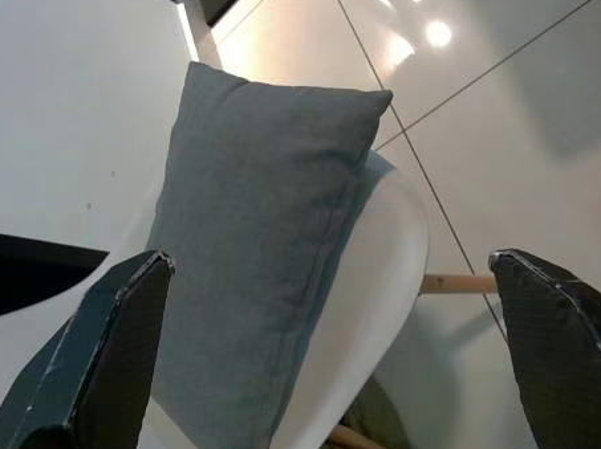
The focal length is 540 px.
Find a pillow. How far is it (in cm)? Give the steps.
Position in the image: (266, 160)
Endpoints: (177, 424), (288, 87)
Size in pixels = √((288 - 177)² + (424 - 87)²) = 355 px
Actual size ≈ 37.2 cm
Distance from the camera = focal length × actual size / size in pixels = 540 × 37.2 / 355 = 56.6 cm
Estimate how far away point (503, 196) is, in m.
0.88
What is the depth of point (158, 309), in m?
0.10
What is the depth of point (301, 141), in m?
0.52
